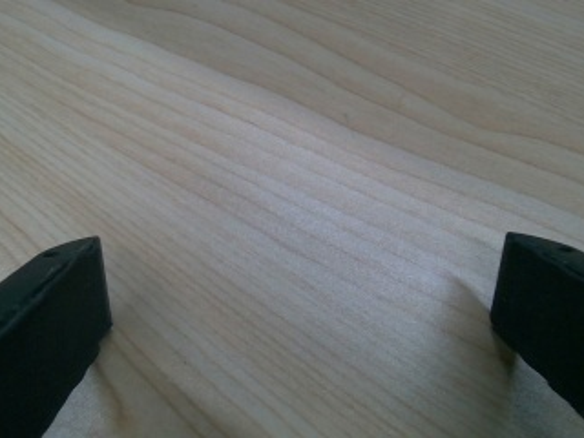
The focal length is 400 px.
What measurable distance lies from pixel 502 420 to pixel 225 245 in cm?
7.5

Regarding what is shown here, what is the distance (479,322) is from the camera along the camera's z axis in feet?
0.325

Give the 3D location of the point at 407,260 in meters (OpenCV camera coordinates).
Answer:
(0.030, 0.011, 0.106)

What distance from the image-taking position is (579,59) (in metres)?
0.143

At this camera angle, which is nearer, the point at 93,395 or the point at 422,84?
the point at 93,395

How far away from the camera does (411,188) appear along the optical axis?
11.5 centimetres

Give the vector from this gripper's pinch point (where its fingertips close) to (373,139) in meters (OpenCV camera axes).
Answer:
(0.023, -0.031, 0.010)

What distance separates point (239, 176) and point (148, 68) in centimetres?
5.4

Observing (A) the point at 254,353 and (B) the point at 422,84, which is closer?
(A) the point at 254,353

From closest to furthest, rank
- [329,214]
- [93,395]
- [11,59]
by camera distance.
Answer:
[93,395], [329,214], [11,59]

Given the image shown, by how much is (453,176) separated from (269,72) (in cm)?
6.8

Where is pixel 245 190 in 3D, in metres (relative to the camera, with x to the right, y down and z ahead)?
(-0.013, -0.008, 0.112)

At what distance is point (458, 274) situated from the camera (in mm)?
104

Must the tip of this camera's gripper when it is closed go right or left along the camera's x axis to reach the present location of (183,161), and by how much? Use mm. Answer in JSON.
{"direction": "left", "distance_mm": 33}

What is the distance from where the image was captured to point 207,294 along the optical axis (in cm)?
9.8

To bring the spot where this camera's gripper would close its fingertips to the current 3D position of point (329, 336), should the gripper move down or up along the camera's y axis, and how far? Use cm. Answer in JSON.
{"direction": "down", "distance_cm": 2.2}

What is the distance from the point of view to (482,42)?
145 millimetres

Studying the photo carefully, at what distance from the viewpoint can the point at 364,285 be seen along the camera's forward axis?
102mm

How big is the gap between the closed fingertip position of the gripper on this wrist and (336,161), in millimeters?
27

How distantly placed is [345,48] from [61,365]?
0.128 metres

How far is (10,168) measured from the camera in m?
0.111

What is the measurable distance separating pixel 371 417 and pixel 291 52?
115 mm

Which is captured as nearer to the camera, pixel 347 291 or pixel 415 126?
pixel 347 291

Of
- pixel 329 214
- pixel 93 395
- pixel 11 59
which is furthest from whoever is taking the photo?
pixel 11 59

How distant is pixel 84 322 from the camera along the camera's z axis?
0.069m

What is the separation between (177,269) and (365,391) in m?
0.054

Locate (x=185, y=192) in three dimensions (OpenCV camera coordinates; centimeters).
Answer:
(-3.0, -0.8, 11.1)
